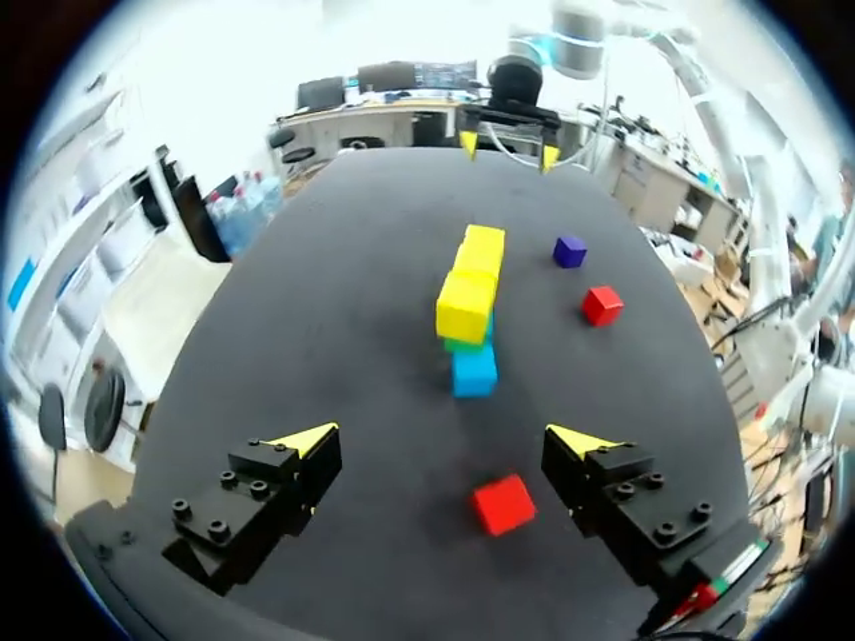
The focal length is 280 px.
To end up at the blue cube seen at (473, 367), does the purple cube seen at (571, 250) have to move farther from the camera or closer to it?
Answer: Closer
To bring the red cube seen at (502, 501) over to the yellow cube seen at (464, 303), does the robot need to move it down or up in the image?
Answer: Up
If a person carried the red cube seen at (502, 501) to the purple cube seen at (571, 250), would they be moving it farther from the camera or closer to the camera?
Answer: Farther
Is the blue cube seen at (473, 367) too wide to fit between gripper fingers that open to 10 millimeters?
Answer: Yes
